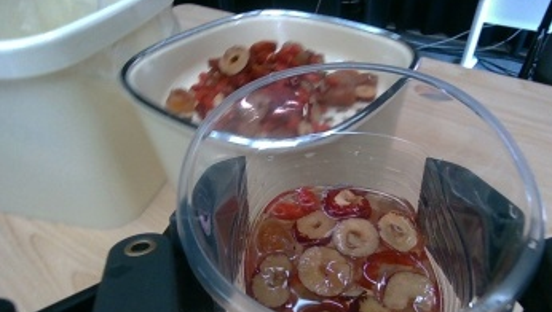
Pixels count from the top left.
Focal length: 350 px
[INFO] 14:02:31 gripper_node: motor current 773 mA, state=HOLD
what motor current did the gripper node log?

It logged a motor current of 773 mA.

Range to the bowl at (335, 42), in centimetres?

23.6

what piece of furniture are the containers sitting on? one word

Table

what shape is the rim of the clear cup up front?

The rim of the clear cup is round.

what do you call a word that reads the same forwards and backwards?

It's called a palindrome.

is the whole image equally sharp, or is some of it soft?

The image is a bit soft and grainy overall, with the background blurrier than the foreground.

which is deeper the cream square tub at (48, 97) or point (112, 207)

point (112, 207)

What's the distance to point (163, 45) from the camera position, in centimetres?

21.5

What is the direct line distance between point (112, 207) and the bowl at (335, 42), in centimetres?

20.0

